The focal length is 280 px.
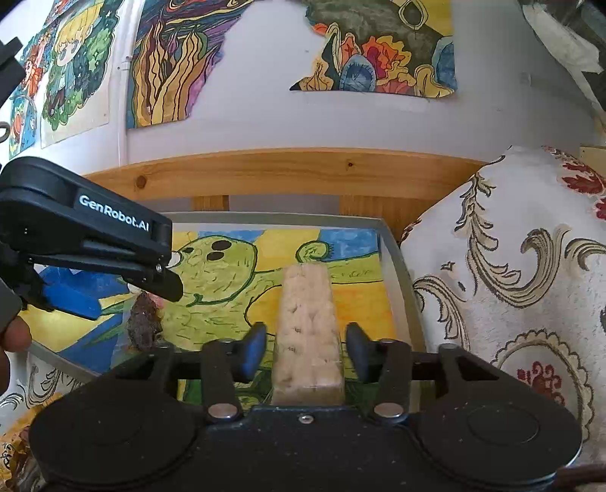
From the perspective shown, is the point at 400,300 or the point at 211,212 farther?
the point at 211,212

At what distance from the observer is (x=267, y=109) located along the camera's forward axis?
36.1 centimetres

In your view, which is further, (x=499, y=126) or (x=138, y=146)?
(x=138, y=146)

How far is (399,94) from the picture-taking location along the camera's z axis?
33.2cm

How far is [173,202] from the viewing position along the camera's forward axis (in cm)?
35.0

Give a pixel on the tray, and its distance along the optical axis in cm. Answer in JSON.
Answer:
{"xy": [402, 265], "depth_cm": 21.9}

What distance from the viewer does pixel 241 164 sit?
324mm

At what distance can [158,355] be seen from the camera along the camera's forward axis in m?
0.078

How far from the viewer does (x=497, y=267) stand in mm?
165

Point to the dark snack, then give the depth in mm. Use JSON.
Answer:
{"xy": [144, 322], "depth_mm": 196}

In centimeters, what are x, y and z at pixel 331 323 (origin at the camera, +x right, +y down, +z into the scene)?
(1.3, 3.2, 14.5)

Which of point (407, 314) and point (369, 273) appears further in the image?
point (369, 273)

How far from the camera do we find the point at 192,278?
26.9 cm

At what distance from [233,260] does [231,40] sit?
0.339 meters

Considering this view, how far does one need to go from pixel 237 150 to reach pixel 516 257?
0.318m

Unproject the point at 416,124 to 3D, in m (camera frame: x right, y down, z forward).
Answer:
(0.154, -0.193, 0.345)

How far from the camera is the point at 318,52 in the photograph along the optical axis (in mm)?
323

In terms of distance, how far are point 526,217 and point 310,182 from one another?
0.765 feet

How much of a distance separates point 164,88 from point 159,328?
1.269ft
